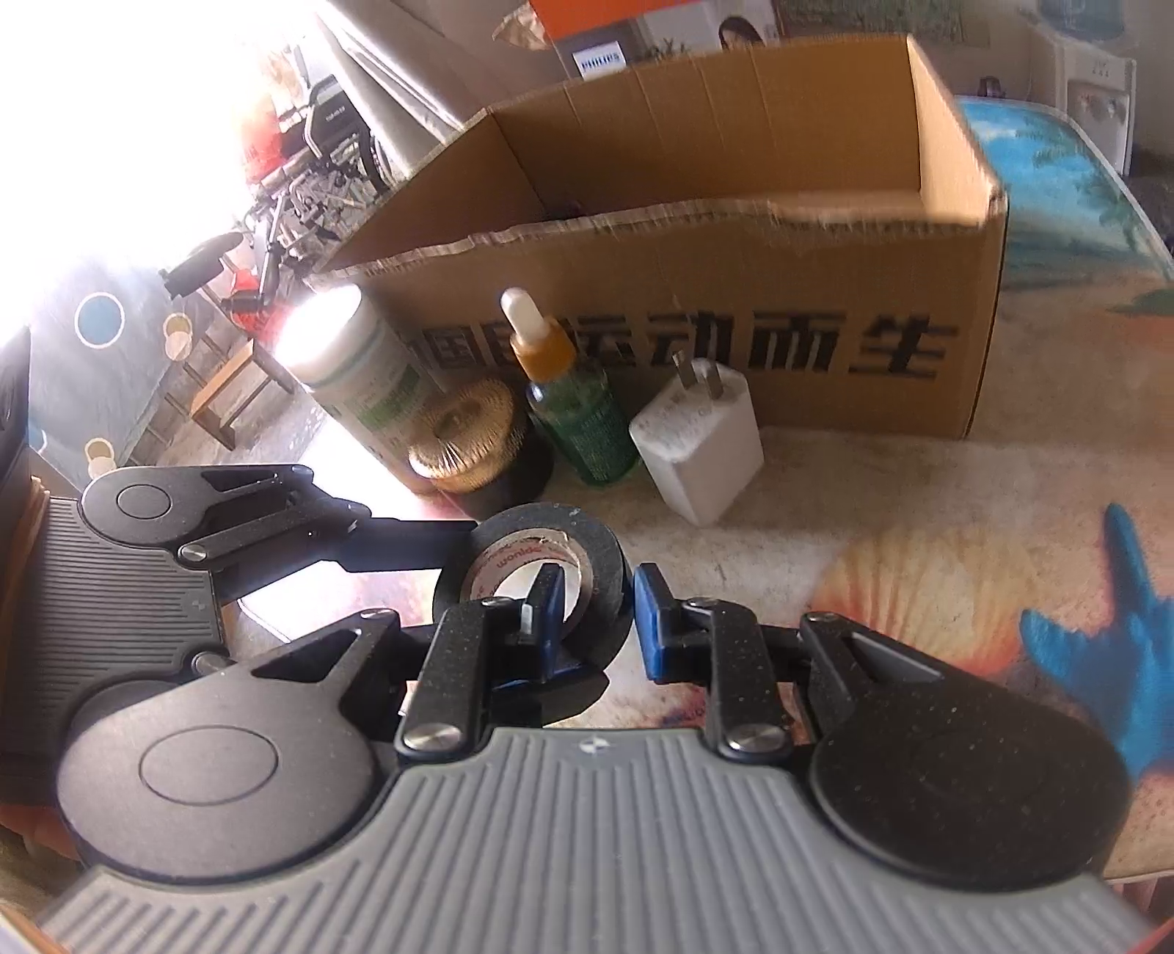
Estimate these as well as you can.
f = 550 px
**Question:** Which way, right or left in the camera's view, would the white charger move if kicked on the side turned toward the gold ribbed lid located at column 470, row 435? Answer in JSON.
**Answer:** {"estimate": "right"}

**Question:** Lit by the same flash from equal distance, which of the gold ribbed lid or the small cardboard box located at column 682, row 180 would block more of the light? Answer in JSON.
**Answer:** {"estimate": "the small cardboard box"}

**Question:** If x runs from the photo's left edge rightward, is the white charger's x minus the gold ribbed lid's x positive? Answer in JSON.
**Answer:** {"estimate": "yes"}

